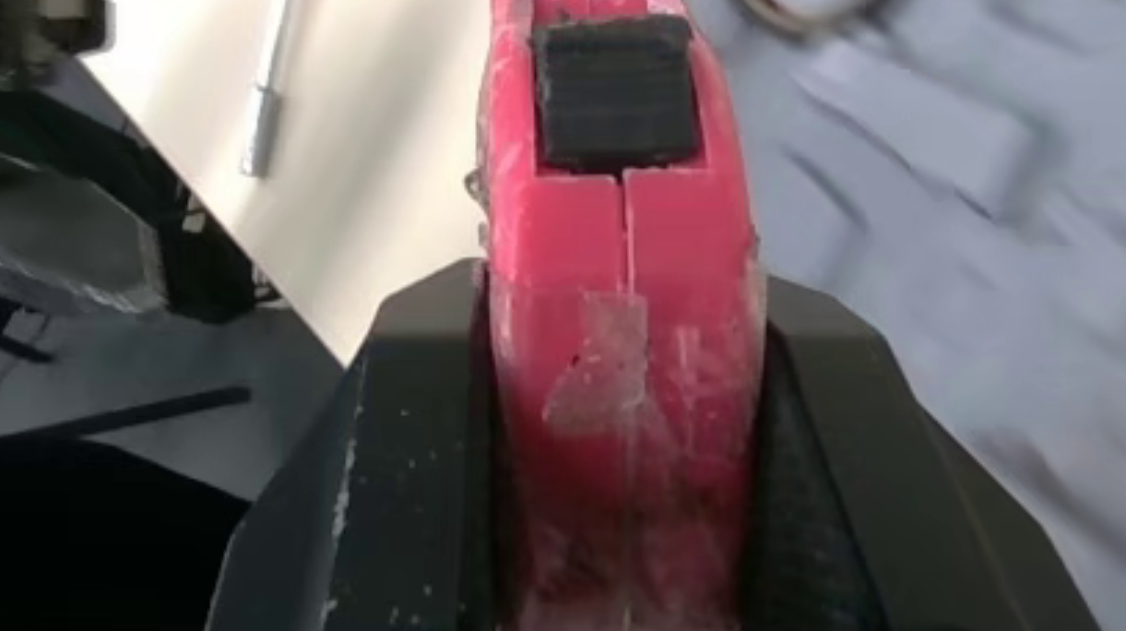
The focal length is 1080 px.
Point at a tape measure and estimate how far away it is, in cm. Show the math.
Pixel: (618, 330)
Edge pixels: (489, 310), (765, 297)
Apparent size = √((765 - 489)² + (310 - 297)²) = 276 px
Real size ≈ 1.9 cm
Distance from the camera = focal length × real size / apparent size = 1080 × 1.9 / 276 = 7.4 cm
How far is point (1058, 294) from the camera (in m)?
0.201
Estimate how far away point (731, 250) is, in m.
0.072
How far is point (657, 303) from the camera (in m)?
0.070
